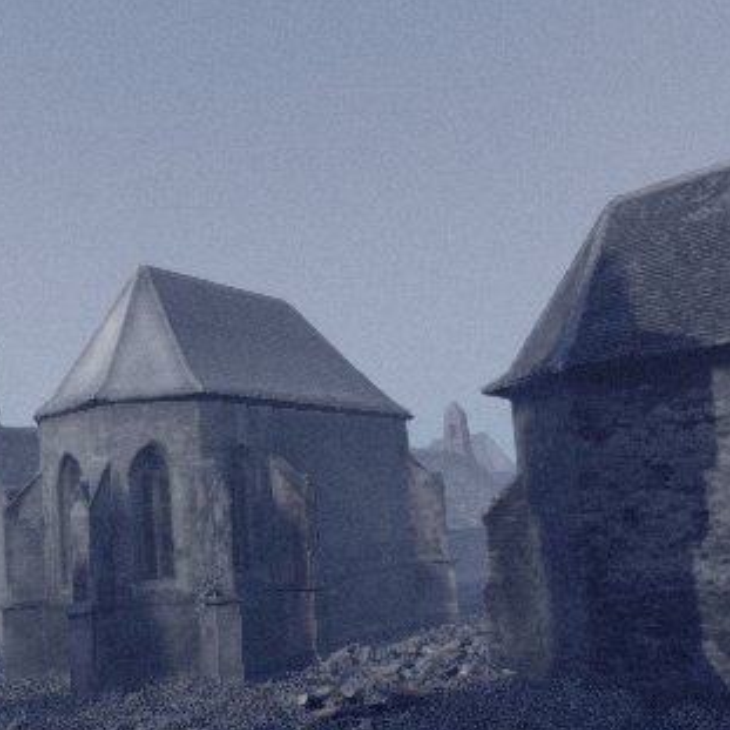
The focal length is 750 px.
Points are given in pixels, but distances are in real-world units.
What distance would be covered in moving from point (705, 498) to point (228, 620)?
1064 centimetres

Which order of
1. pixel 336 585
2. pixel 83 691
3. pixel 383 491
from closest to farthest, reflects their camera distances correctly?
pixel 83 691
pixel 336 585
pixel 383 491

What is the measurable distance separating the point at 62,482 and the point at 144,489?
2595 millimetres

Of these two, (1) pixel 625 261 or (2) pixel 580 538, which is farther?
(1) pixel 625 261

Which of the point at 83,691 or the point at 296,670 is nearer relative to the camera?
the point at 83,691

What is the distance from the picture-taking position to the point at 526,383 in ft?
63.0

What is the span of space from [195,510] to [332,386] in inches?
307

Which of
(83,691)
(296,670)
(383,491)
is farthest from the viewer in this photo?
(383,491)

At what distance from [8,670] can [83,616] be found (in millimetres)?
3912

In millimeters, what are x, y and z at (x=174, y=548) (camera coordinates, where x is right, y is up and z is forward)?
(-5059, -4909, 18961)

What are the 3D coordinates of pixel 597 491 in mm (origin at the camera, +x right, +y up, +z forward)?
(4776, -2787, 16409)

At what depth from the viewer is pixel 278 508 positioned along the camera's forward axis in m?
21.0

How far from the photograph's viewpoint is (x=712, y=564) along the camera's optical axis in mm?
15006

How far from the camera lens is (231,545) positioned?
1808 centimetres

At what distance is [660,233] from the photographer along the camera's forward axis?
1850 cm

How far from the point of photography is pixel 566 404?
17.3 metres

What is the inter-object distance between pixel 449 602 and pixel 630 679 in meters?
11.0

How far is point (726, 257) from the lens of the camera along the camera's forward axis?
54.8 ft

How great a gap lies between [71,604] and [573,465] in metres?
13.0

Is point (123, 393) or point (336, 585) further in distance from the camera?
point (336, 585)

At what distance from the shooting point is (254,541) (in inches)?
808

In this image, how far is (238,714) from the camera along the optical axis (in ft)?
47.4

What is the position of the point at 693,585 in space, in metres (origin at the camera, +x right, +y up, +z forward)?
(6.23, -4.37, 15.12)
